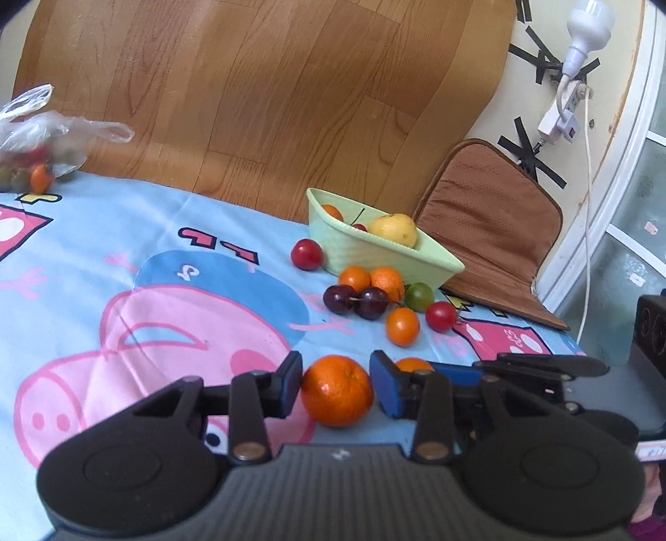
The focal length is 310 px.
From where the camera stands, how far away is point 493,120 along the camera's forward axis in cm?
42.0

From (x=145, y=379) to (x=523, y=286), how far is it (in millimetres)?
672

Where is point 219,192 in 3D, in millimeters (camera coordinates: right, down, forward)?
(-160, -123, 377)

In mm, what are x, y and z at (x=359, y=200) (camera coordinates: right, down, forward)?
(28, -132, 465)

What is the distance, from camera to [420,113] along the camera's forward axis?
0.387m

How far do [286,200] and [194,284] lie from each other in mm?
251

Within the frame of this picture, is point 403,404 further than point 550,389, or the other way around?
point 550,389

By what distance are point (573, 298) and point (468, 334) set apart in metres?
0.503

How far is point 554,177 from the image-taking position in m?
0.503

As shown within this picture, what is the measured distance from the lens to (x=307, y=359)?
189 millimetres

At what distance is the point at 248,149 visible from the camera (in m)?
0.382

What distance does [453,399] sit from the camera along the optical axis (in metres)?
0.093

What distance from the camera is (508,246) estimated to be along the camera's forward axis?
55.2 cm

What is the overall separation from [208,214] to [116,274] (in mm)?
152

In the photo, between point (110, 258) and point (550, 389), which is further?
point (110, 258)

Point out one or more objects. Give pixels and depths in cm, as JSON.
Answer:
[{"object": "mandarin", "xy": [337, 390], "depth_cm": 13.7}]

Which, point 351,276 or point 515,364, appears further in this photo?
point 351,276

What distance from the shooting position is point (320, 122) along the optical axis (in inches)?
14.89
